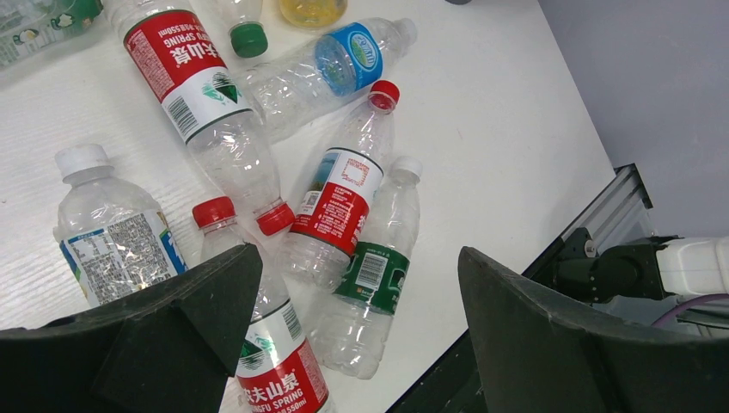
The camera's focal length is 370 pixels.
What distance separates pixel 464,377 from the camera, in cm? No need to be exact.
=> 45 centimeters.
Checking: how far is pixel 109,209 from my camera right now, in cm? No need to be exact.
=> 25 centimeters, roughly.
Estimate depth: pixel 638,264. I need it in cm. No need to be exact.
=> Approximately 44 centimeters.
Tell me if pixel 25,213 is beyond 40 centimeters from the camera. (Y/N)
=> N
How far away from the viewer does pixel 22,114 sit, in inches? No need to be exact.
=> Looks like 11 inches.
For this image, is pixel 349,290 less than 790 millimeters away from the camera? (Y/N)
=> Y
